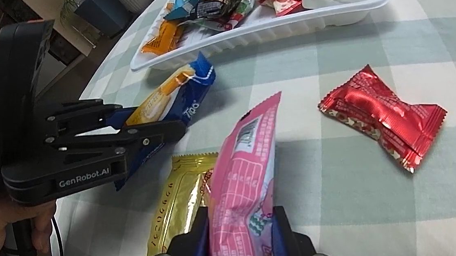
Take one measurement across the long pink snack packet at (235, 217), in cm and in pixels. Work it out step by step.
Actual size: about 2.7 cm
Endpoints: (207, 215), (272, 220)
Size in pixels = sqrt((272 - 207)^2 + (220 - 215)^2) = 65 px
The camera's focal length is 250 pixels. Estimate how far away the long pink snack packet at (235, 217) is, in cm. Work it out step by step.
Depth = focal length * actual size / size in pixels = 250 * 2.7 / 65 = 10.4 cm
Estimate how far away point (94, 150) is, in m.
0.146
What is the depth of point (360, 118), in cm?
13.3
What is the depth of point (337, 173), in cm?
13.4
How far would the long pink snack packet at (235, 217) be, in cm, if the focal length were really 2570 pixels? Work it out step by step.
Depth = focal length * actual size / size in pixels = 2570 * 2.7 / 65 = 106.8 cm
